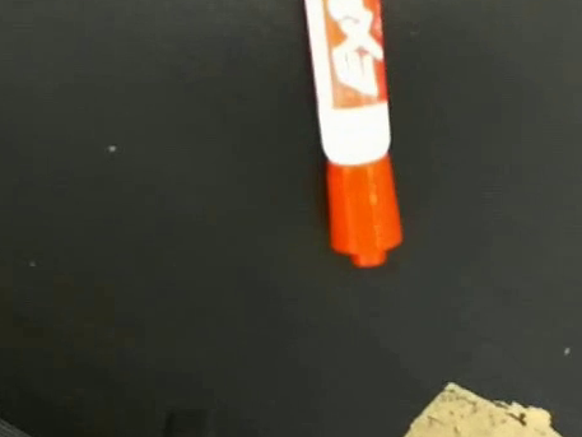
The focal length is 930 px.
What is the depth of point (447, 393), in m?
0.28
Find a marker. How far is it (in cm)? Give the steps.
Pixel: (352, 69)
Endpoints: (314, 74), (385, 68)
Size in the image = sqrt((385 - 314)^2 + (74 - 68)^2) = 71 px
Real size ≈ 1.7 cm
Depth = focal length * real size / size in the image = 930 * 1.7 / 71 = 22.3 cm
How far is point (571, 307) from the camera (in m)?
0.27
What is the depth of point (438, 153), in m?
0.25
